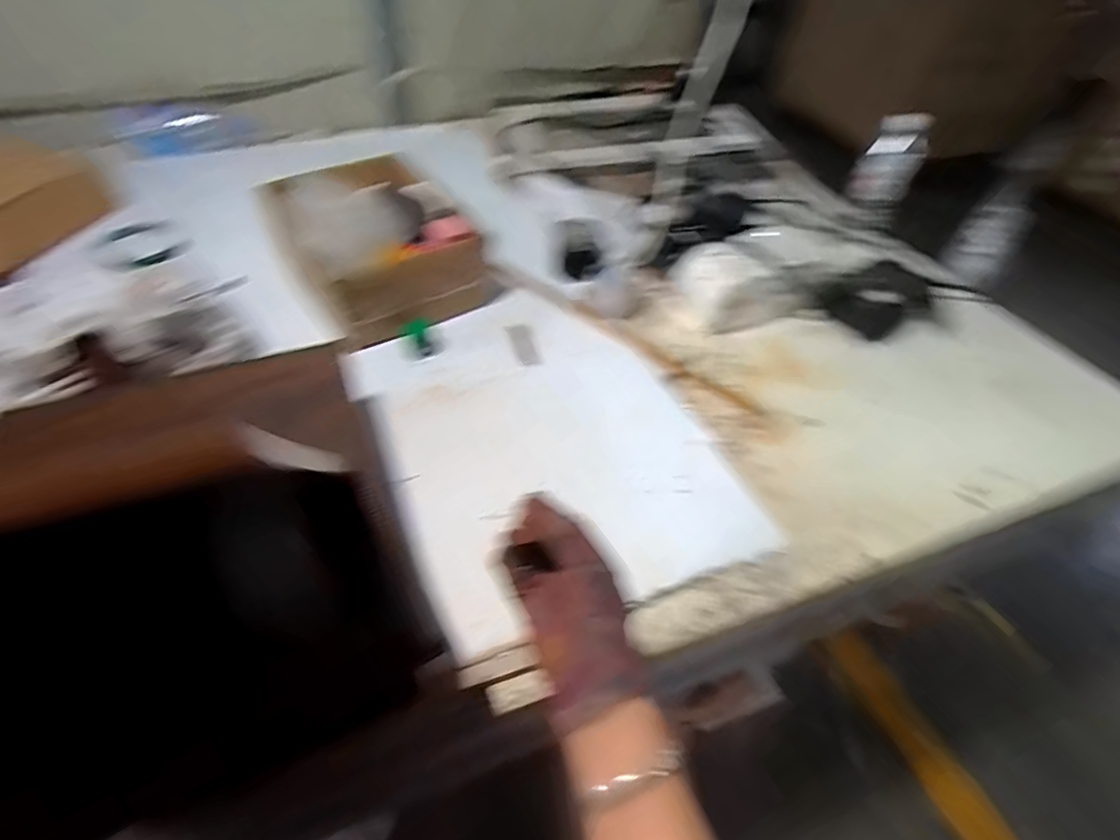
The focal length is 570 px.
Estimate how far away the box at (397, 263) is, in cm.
88.5
